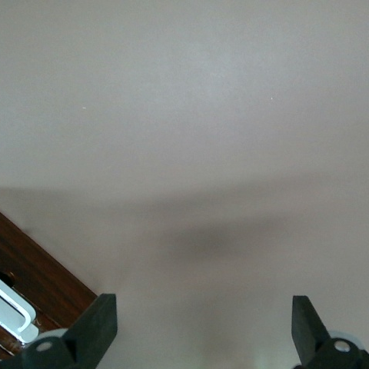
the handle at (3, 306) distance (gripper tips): 41.0 centimetres
